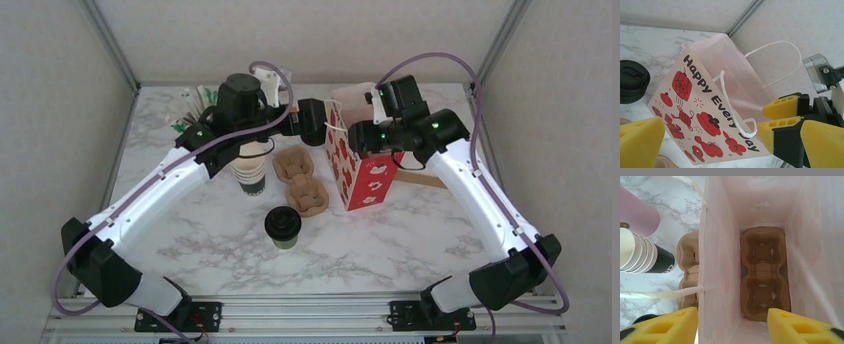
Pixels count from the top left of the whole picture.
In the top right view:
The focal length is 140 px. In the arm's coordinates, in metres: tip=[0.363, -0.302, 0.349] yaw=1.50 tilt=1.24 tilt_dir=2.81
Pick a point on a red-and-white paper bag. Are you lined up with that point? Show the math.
Red-and-white paper bag: pixel (704, 115)
Going straight down, the gripper lands at: (644, 164)
Error right in the image: about 0.042 m
Error up in the image: about 0.066 m
Image right, in the arm's axes = (cos(yaw), sin(yaw)) = (cos(1.50), sin(1.50)) = (0.071, 0.997)
Image up, in the arm's axes = (-sin(yaw), cos(yaw)) = (-0.997, 0.071)
Move = error right * image right + error up * image up = 0.042 * (0.071, 0.997) + 0.066 * (-0.997, 0.071) = (-0.063, 0.047) m
Target = tip + move = (0.363, -0.302) + (-0.063, 0.047) = (0.300, -0.255) m
Length of the move = sqrt((-0.063)^2 + 0.047^2) = 0.079 m
Lined up (within 0.02 m)? 0.079 >= 0.02, so no
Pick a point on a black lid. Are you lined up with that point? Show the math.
Black lid: pixel (632, 82)
Going straight down, the gripper lands at: (644, 164)
Error right in the image: about -0.090 m
Error up in the image: about 0.145 m
Image right, in the arm's axes = (cos(yaw), sin(yaw)) = (cos(1.50), sin(1.50)) = (0.071, 0.997)
Image up, in the arm's axes = (-sin(yaw), cos(yaw)) = (-0.997, 0.071)
Move = error right * image right + error up * image up = -0.090 * (0.071, 0.997) + 0.145 * (-0.997, 0.071) = (-0.151, -0.079) m
Target = tip + move = (0.363, -0.302) + (-0.151, -0.079) = (0.212, -0.381) m
Length of the move = sqrt((-0.151)^2 + (-0.079)^2) = 0.170 m
Lined up (within 0.02 m)? 0.170 >= 0.02, so no
